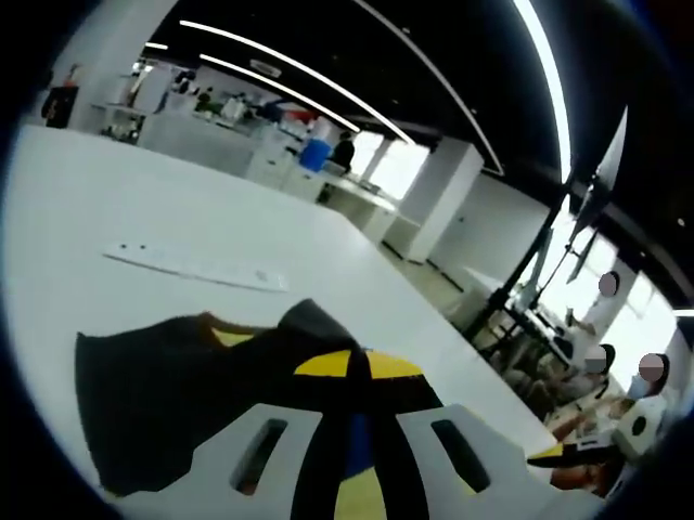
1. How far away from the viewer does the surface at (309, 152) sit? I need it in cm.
221.8 centimetres.
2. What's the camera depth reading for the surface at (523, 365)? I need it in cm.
The surface at (523, 365) sits about 133.1 centimetres away.
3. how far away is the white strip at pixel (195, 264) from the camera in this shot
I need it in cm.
It's 27.1 centimetres away.
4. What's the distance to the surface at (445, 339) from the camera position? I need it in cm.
47.3 centimetres from the camera.
